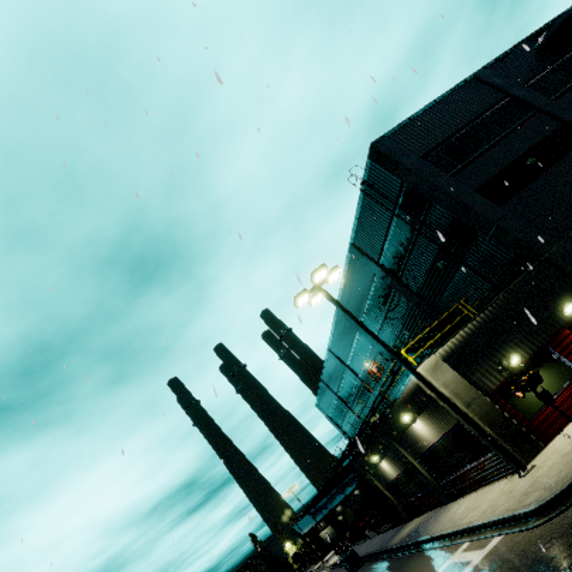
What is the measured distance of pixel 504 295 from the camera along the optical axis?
20.5m

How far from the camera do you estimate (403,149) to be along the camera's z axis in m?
25.3

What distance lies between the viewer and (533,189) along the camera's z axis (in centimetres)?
2394

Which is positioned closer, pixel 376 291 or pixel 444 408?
pixel 444 408

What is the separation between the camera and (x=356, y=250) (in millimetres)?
31997

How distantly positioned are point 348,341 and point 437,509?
18.0 meters

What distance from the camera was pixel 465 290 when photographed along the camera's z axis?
2653 centimetres

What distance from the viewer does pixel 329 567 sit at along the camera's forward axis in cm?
5321

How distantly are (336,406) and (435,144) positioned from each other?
35.2 m

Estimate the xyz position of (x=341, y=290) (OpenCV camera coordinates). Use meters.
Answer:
(4.12, 0.64, 36.80)

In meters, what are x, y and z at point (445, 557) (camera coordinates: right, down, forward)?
(5.31, 9.19, 14.99)

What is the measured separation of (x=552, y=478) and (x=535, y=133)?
63.7 feet

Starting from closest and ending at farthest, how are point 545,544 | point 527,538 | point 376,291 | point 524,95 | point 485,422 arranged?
point 545,544 < point 527,538 < point 485,422 < point 524,95 < point 376,291

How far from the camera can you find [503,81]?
28.3 m

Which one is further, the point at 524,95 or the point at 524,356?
the point at 524,95

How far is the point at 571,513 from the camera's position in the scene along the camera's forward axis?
33.4 ft

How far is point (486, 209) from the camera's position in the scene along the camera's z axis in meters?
22.9

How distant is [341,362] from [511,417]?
89.9 ft

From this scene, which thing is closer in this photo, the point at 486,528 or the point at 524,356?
the point at 486,528

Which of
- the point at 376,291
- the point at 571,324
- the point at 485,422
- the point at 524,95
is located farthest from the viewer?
the point at 376,291

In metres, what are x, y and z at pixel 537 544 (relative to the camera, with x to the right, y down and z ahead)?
(5.40, 5.69, 10.00)

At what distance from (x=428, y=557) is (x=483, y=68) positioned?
2596 centimetres

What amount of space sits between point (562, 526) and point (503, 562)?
1.67 meters
